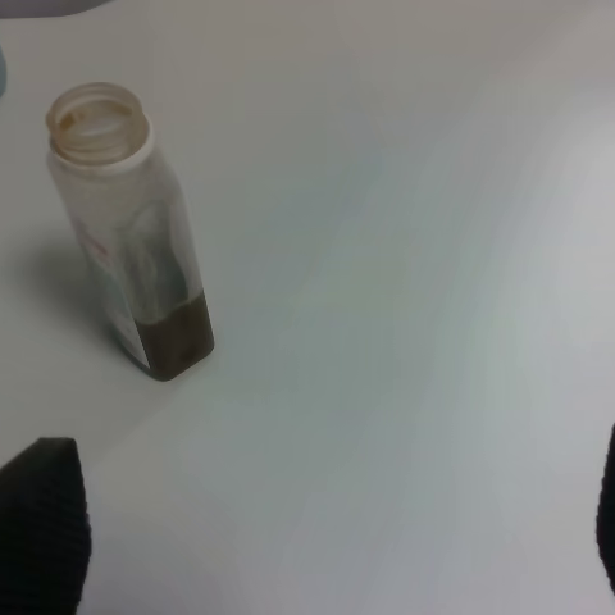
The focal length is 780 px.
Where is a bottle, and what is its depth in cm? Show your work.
Pixel: (128, 232)
Edge pixels: (82, 249), (185, 208)
Size in pixels = √((185 − 82)² + (249 − 208)²) = 111 px
Actual size ≈ 5.1 cm
Depth = focal length × actual size ÷ size in pixels = 780 × 5.1 ÷ 111 = 35.8 cm
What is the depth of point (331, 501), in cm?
37.2
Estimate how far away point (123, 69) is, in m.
0.570
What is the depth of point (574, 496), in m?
0.378
